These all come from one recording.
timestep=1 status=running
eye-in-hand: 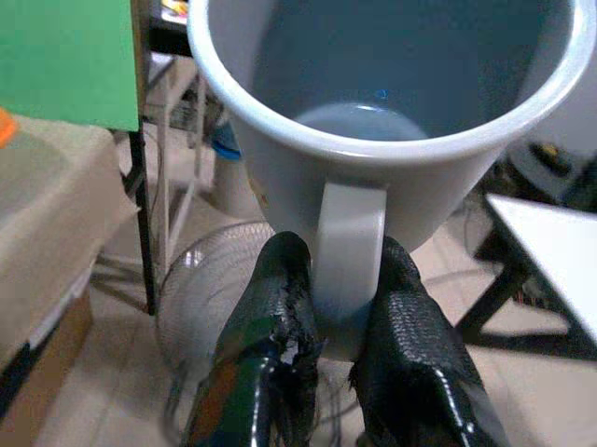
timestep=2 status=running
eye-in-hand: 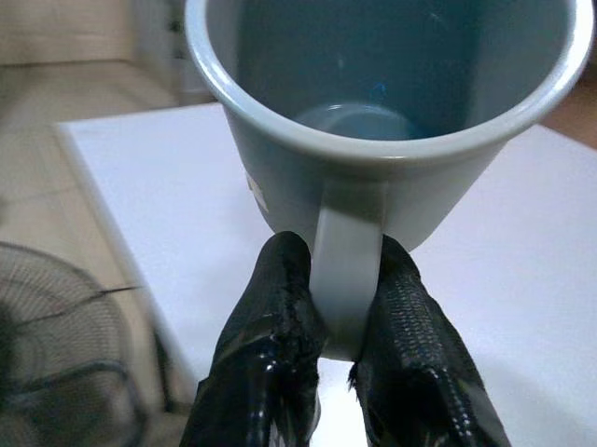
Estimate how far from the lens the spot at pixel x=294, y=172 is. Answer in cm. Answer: It's 7.3 centimetres away.
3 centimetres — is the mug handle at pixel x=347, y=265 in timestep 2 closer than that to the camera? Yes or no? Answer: No.
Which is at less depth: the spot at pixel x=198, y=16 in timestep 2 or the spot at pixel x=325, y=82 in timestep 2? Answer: That's the spot at pixel x=198, y=16 in timestep 2.
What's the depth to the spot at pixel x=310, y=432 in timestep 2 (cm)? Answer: About 6.9 centimetres.
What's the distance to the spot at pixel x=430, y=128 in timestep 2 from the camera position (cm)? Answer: 14.3 centimetres from the camera.
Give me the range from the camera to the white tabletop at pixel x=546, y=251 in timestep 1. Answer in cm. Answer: Approximately 42.6 centimetres.
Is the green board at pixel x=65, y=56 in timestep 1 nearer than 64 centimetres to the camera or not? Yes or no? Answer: Yes.
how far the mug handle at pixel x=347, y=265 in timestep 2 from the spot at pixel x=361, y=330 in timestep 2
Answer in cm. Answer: Close to 1.2 centimetres.
